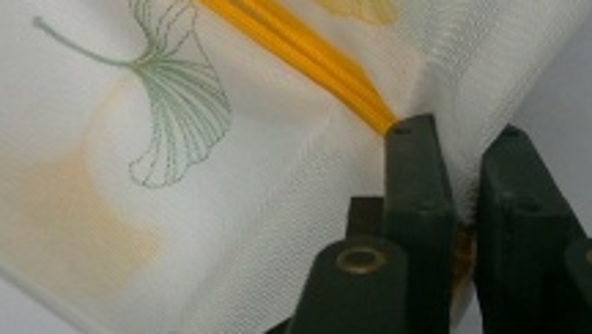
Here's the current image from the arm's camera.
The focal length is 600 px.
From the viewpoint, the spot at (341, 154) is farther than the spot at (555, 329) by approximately 57 millimeters.
